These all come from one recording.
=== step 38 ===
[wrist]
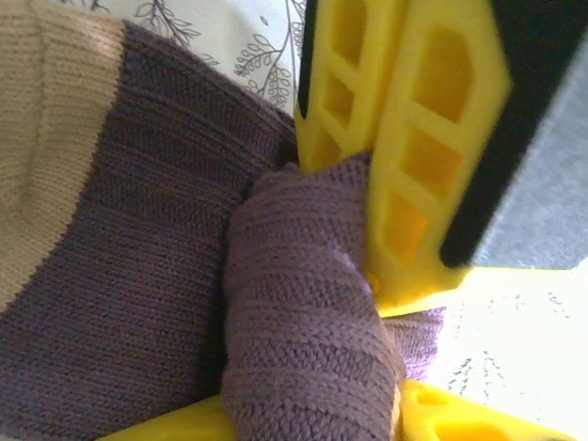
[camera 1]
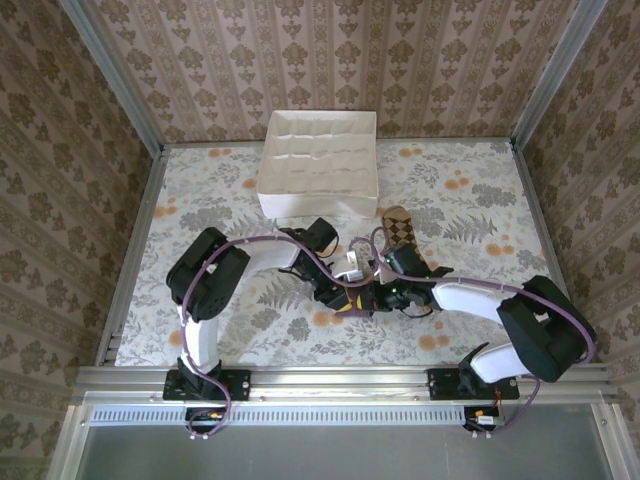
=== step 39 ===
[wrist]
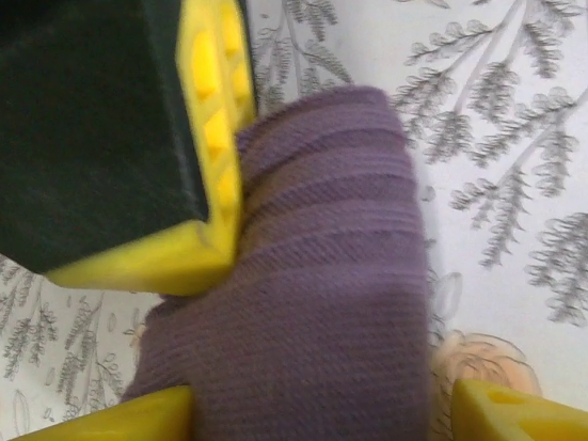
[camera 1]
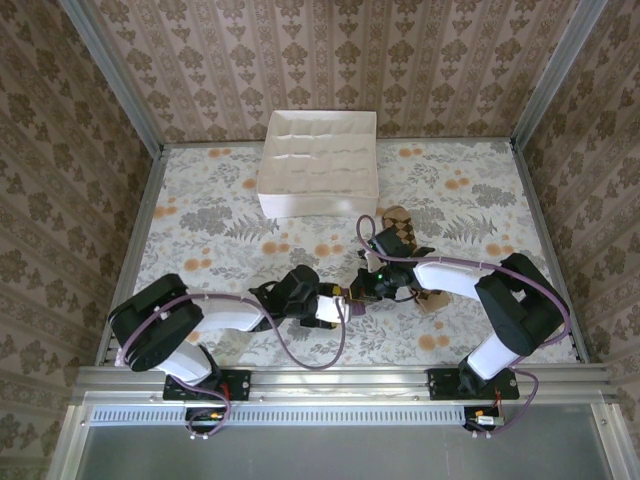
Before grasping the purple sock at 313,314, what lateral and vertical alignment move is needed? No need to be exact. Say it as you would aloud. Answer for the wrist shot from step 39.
left by zero centimetres, then up by three centimetres
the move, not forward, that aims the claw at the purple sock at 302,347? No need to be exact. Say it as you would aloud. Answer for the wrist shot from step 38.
left by zero centimetres, then up by three centimetres
